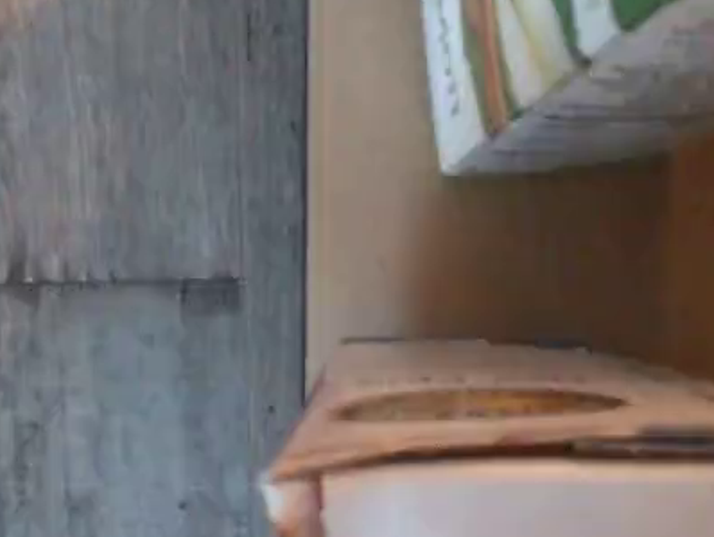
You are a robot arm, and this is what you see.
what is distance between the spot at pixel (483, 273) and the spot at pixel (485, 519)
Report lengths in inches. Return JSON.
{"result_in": 8}
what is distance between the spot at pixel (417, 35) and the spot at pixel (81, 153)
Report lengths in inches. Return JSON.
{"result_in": 6}
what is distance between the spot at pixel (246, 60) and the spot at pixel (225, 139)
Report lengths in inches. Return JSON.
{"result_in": 1}
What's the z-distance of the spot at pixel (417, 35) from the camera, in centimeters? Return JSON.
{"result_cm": 31}
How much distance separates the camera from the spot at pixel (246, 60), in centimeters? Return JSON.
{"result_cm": 39}
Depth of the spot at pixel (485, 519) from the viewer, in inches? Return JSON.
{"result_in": 4}
